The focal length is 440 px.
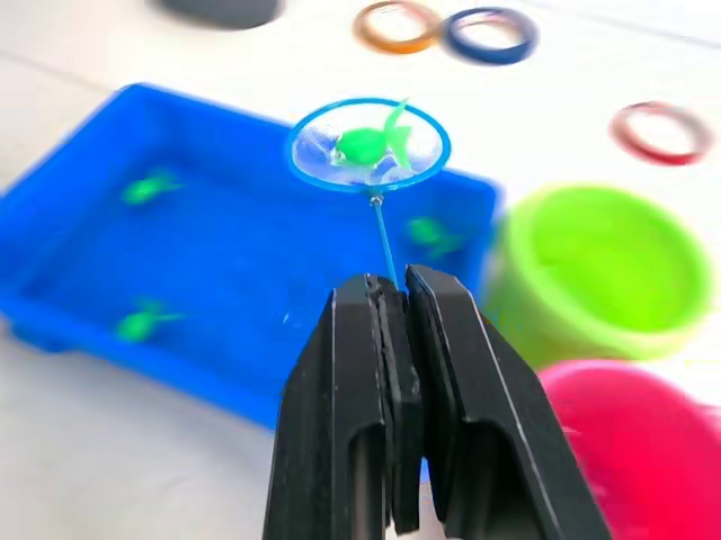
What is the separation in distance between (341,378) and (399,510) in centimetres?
2.3

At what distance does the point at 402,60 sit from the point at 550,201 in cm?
32.3

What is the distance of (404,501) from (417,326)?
0.027 metres

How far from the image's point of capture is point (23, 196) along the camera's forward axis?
0.266 meters

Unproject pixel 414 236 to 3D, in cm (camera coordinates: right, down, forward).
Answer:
(3.8, -2.1, 31.4)

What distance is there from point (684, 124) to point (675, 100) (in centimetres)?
4.3

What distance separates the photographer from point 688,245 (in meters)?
0.243

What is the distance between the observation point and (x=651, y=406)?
0.203 metres

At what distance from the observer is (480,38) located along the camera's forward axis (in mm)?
528

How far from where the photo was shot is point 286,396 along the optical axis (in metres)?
0.062

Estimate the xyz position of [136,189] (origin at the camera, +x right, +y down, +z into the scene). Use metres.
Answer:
(-0.171, -0.059, 0.334)

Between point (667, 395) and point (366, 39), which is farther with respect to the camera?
point (366, 39)

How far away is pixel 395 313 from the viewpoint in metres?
0.075

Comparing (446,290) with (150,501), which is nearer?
(446,290)

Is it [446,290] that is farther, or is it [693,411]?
[693,411]

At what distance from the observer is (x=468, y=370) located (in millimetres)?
61

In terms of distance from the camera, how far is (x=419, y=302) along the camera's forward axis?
76 mm
